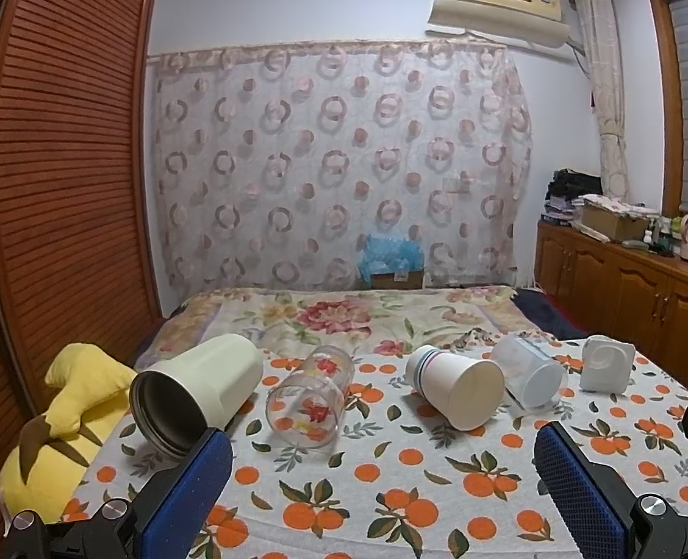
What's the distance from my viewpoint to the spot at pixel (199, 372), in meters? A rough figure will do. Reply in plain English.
Maybe 0.3 m.
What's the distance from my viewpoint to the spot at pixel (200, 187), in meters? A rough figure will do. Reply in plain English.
Maybe 2.1 m.
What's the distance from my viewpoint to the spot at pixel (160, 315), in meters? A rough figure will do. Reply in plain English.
Maybe 1.3 m.
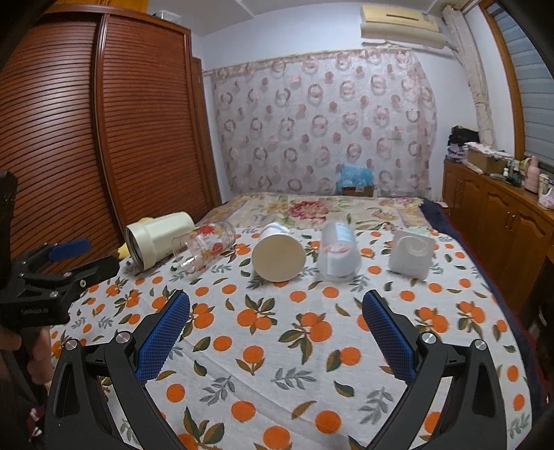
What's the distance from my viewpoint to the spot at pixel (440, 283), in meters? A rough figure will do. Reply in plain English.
Maybe 0.2 m.
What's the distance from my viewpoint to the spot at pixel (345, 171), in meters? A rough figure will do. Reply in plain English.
Maybe 1.9 m.
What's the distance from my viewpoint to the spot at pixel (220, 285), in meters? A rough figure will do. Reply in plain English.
Maybe 0.3 m.
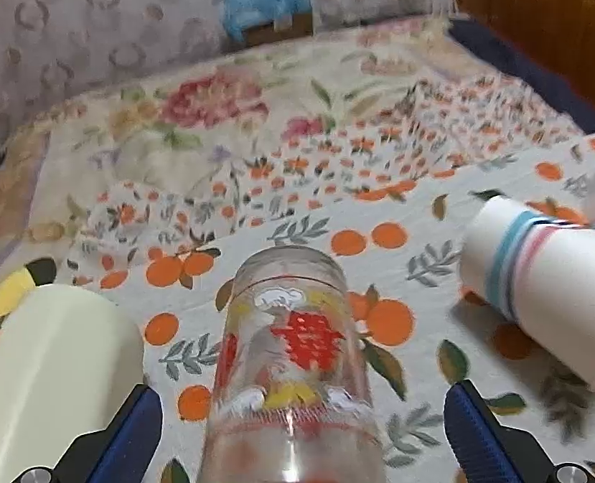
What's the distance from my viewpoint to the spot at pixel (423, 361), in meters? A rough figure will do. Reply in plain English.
Maybe 0.2 m.
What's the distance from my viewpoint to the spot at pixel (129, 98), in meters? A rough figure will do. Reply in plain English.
Maybe 1.1 m.
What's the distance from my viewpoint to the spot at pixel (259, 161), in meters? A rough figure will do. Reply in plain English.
Maybe 0.8 m.
